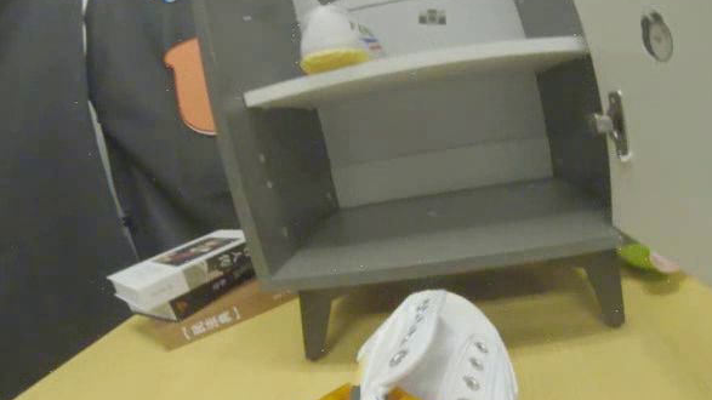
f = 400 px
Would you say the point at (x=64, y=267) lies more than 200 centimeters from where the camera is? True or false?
false
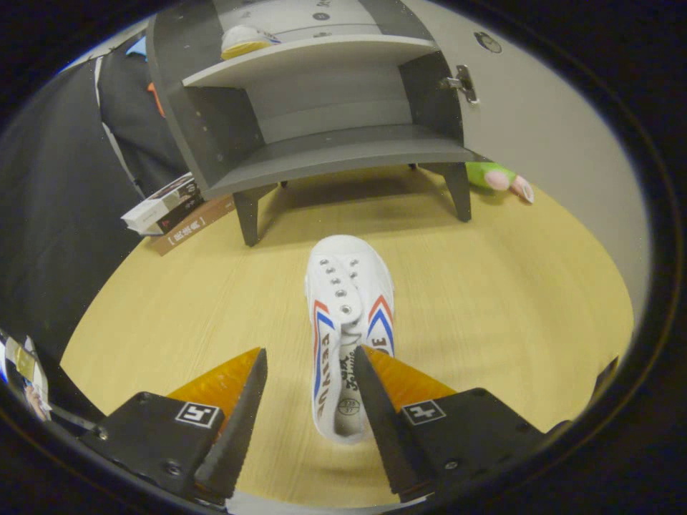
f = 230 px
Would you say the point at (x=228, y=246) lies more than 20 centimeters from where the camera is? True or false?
true
